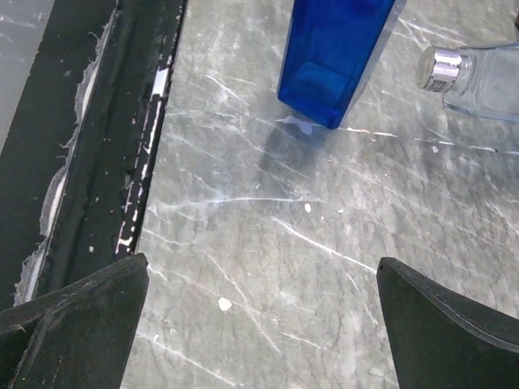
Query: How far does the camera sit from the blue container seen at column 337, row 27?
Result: ~10.2 in
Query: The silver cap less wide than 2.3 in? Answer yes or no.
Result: yes
